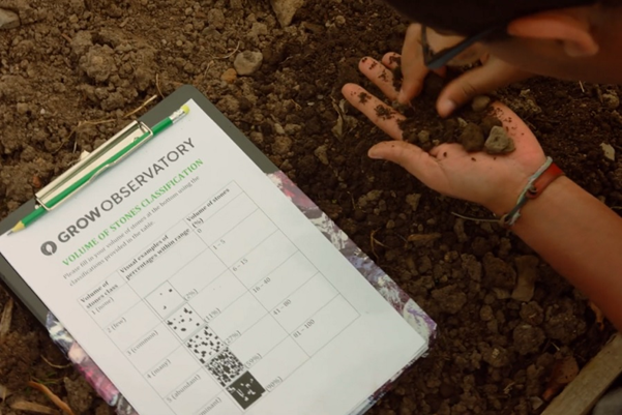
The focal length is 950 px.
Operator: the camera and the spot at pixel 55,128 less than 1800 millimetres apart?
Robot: yes
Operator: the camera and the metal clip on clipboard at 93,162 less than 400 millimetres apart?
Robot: no
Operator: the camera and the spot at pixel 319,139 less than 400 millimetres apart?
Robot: no
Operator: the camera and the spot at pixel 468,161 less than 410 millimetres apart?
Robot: no
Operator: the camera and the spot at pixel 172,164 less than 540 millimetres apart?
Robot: no
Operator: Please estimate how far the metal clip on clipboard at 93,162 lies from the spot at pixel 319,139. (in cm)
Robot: 20.8
